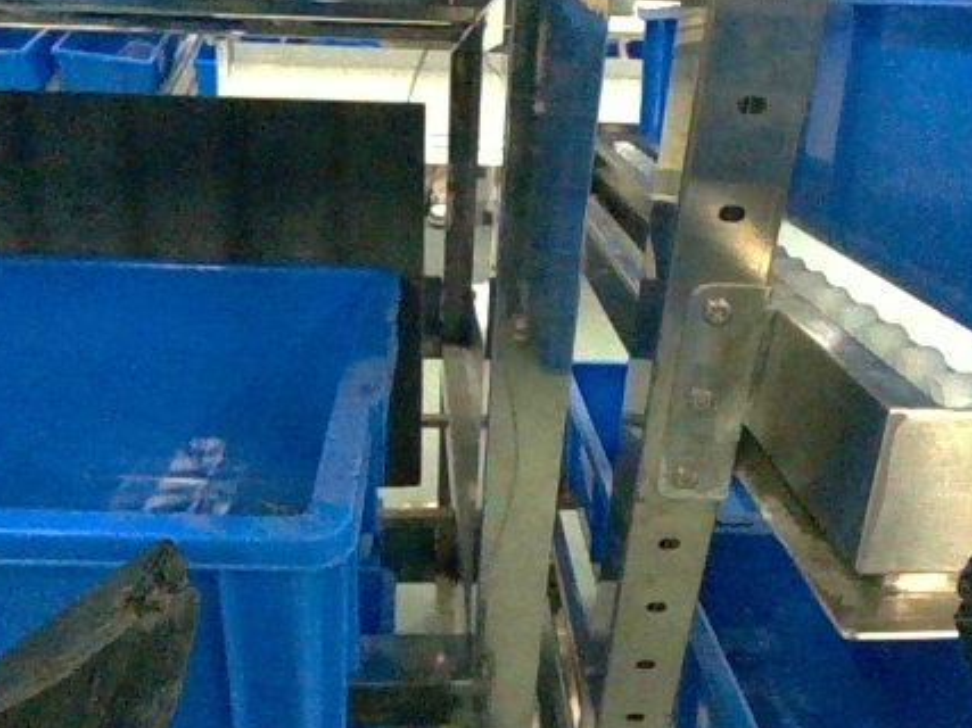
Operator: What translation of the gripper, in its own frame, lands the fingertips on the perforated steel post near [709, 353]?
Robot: right 92 mm, down 150 mm, forward 317 mm
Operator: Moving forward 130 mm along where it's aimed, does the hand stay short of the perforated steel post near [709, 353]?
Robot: yep
